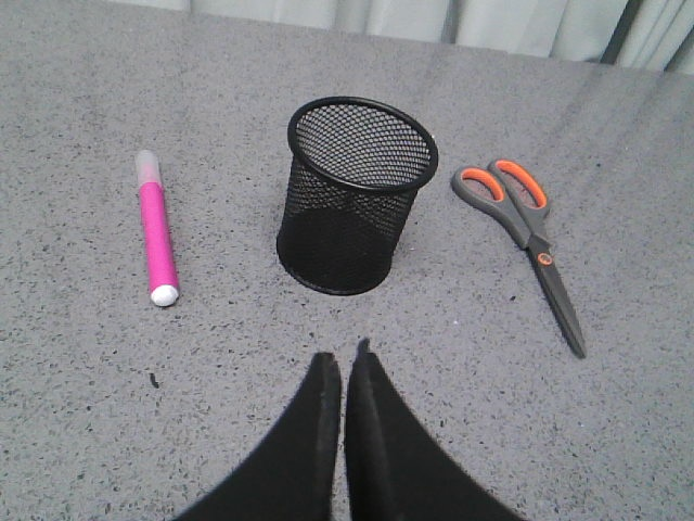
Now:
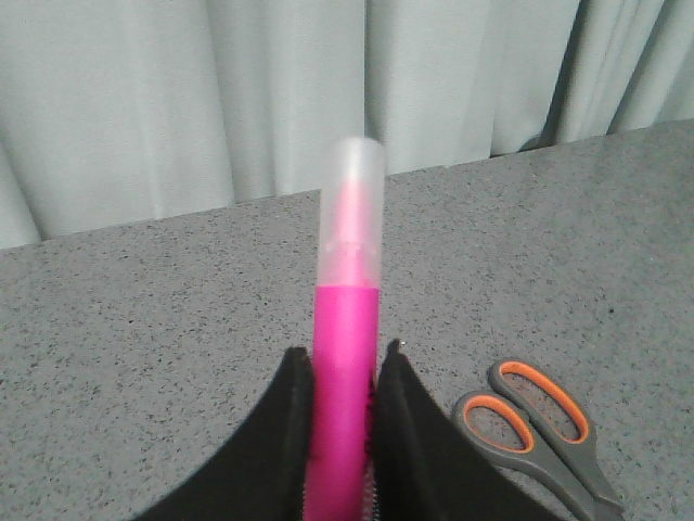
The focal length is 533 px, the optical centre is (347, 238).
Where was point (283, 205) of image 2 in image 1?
[370, 40]
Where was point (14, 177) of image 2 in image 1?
out of view
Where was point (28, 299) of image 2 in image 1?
[182, 39]
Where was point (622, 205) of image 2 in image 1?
[644, 114]
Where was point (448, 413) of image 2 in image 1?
[451, 175]
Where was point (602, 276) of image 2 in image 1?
[602, 146]
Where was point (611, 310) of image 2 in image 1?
[598, 165]
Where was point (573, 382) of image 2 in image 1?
[547, 189]
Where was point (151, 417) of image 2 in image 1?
[254, 118]
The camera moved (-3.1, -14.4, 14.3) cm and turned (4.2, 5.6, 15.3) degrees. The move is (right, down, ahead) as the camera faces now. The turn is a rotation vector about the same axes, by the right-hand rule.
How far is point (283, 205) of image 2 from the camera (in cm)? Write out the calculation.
In image 1: (370, 40)
Lens distortion: small
Corrected for the turn = (370, 40) rotated by (-4.2, -5.6, -15.3) degrees = (272, 90)
Parallax in y = 90 − 205 = -115 px
Pixels from centre = 90 − 238 = -148 px
Depth = (focal length × move down − pixels from centre × move ahead) ÷ parallax = (533 × (-14.4) − (-148) × 14.3) ÷ (-115) = (-7675.2 − (-2116.4)) ÷ (-115) = -5558.8 ÷ (-115) = 48.3 cm
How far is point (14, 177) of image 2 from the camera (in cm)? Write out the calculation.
In image 1: out of view, so can't triangulate
Depth ≈ 40.8 cm
